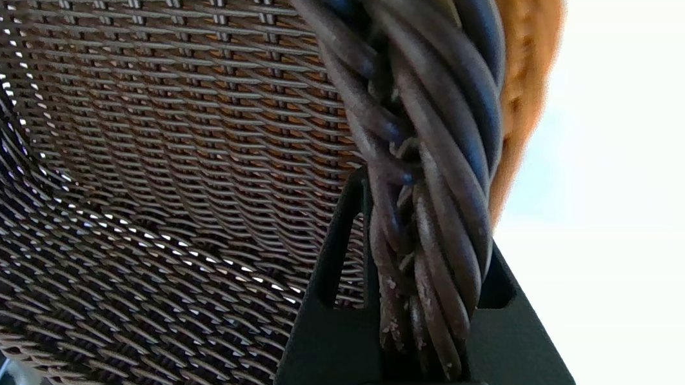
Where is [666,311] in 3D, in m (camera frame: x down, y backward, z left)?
(0.081, -0.274, -0.222)

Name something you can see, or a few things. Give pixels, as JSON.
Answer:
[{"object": "orange basket", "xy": [526, 57]}]

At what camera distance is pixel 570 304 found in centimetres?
30.2

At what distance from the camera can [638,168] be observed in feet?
0.801

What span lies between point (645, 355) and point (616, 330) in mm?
27

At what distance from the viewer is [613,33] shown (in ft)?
0.725

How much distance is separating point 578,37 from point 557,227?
0.124 m

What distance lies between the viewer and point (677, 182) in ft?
0.781

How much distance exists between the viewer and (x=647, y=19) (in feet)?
0.696

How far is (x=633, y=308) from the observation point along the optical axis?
0.930 feet

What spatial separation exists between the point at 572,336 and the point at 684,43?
0.707 feet

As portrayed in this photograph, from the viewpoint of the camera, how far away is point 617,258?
0.273 metres

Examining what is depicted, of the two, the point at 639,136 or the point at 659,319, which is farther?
the point at 659,319

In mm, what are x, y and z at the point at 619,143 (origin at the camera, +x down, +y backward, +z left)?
(-30, -243, -167)

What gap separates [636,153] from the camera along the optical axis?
241mm

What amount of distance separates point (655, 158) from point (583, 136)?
0.041 m

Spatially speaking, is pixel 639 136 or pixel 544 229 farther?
pixel 544 229
